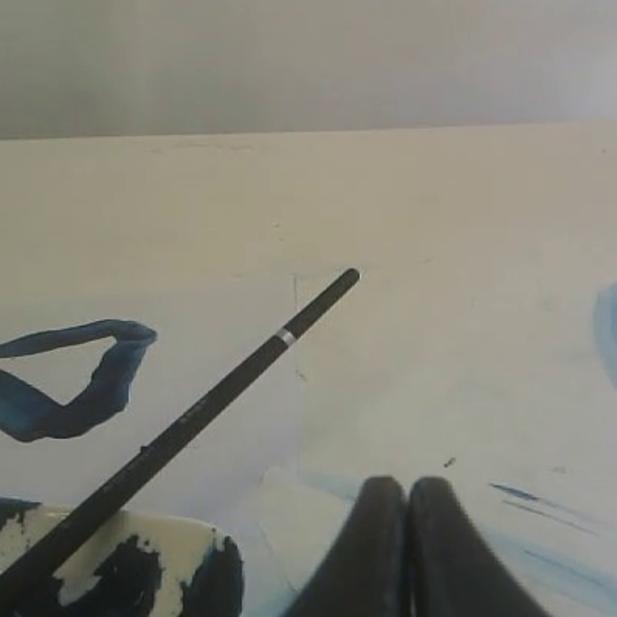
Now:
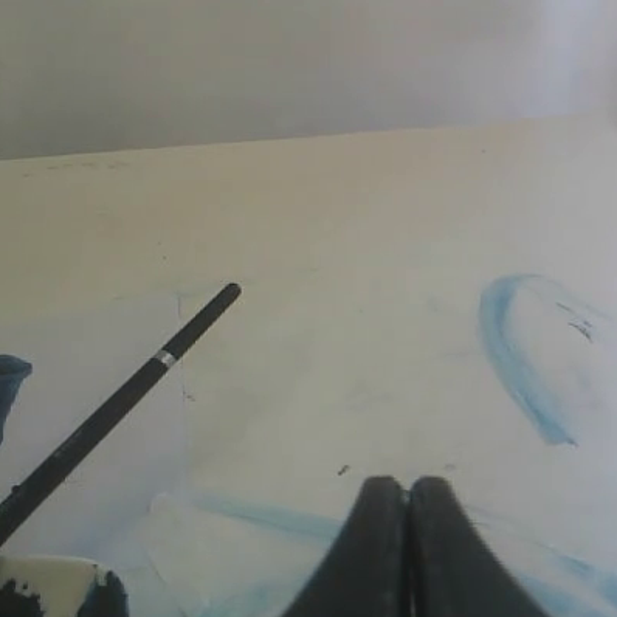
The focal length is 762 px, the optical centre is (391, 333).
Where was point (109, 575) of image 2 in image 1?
[226, 541]
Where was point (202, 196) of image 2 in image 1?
[321, 181]
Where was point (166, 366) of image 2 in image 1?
[286, 345]
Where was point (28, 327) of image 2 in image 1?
[155, 297]
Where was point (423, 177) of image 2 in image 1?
[542, 174]
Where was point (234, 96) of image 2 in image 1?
[356, 84]
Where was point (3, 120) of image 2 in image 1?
[138, 97]
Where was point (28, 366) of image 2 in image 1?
[154, 334]
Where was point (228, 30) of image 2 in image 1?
[356, 18]
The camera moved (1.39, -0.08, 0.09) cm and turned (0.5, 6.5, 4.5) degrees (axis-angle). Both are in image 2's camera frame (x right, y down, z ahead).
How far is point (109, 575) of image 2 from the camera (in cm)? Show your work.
In image 1: (226, 541)
Lens distortion: small
Without the rotation = (226, 541) rotated by (-0.5, -6.5, -4.5) degrees = (150, 571)
Shift in x = 150 - 109 = 41 px
Pixels from centre = 150 - 391 = -241 px
Depth = (focal length * move right - pixels from centre * move ahead) / shift = (762 * 1.39 - (-241) * 0.09) / 41 = (1059.18 - (-21.69)) / 41 = 1080.87 / 41 = 26.4 cm
